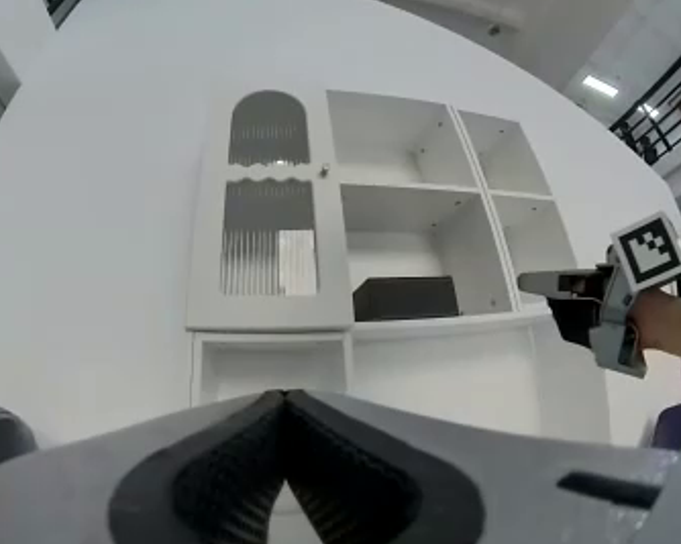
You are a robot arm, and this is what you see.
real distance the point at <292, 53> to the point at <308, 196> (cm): 98
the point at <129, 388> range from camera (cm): 64
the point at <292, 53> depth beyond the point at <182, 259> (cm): 39
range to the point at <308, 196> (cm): 62
